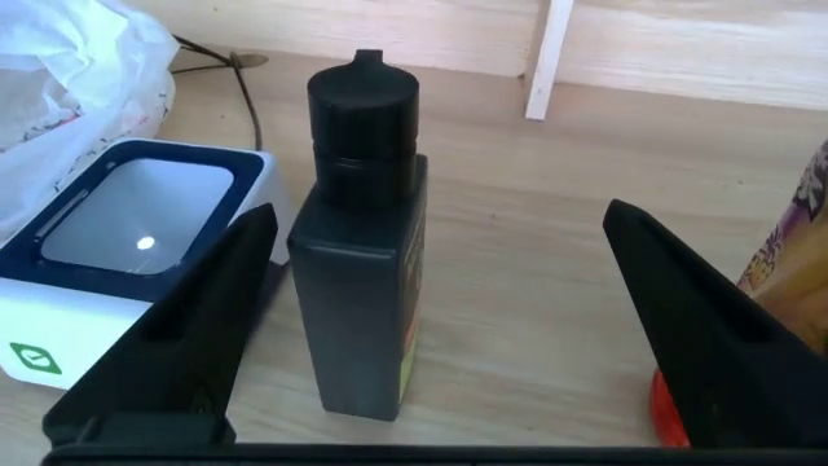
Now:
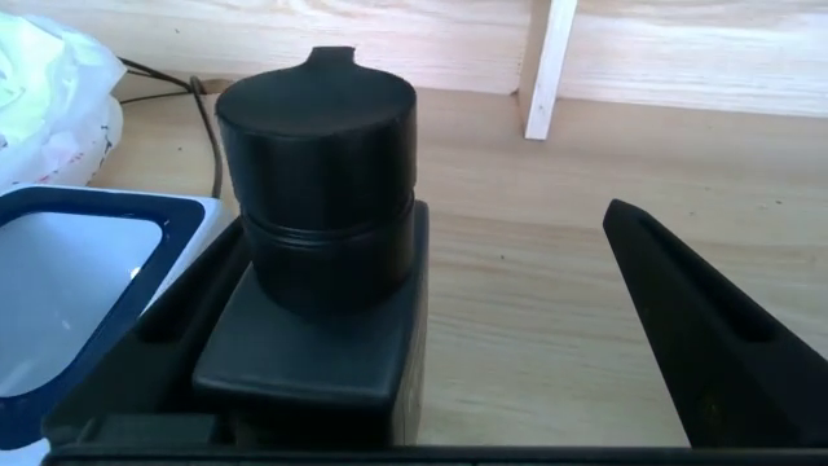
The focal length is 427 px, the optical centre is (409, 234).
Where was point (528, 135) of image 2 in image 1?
[528, 115]
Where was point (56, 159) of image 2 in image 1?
[129, 122]
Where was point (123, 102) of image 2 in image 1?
[173, 73]
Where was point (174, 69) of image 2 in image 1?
[211, 43]
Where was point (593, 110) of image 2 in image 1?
[591, 95]
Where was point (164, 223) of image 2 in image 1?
[235, 170]
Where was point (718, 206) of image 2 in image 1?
[687, 183]
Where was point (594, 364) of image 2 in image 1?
[559, 298]
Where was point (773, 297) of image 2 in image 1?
[715, 256]
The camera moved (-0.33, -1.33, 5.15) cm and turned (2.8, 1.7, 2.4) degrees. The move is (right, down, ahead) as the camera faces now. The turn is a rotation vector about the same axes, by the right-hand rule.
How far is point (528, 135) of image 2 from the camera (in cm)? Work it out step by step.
In image 1: (528, 115)
Lens distortion: small
With the camera's turn undone = (528, 115) rotated by (-2.8, -1.7, -2.4) degrees = (509, 134)
Shift in x = 509 − 528 = -19 px
Pixels from centre = 509 − 409 = 100 px
Depth = (focal length × move right − pixels from centre × move ahead) / shift = (427 × (-0.33) − 100 × 5.15) / (-19) = (-140.91 − 515) / (-19) = -655.91 / (-19) = 34.5 cm
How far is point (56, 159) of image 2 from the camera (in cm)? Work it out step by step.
In image 1: (129, 122)
Lens distortion: small
With the camera's turn undone = (129, 122) rotated by (-2.8, -1.7, -2.4) degrees = (110, 154)
Shift in x = 110 − 56 = 54 px
Pixels from centre = 110 − 409 = -299 px
Depth = (focal length × move right − pixels from centre × move ahead) / shift = (427 × (-0.33) − (-299) × 5.15) / 54 = (-140.91 − (-1539.85)) / 54 = 1398.94 / 54 = 25.9 cm
